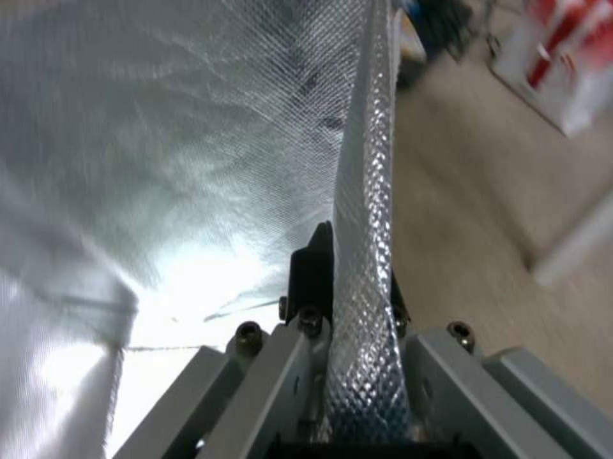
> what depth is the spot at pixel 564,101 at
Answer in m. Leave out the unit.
0.895
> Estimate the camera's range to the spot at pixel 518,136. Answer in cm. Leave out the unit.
84.7
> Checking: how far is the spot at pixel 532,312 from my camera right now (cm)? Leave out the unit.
52.4
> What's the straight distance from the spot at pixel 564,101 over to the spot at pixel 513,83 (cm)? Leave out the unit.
14.7
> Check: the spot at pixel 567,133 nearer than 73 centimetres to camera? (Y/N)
N
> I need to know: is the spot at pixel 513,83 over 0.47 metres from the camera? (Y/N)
Y
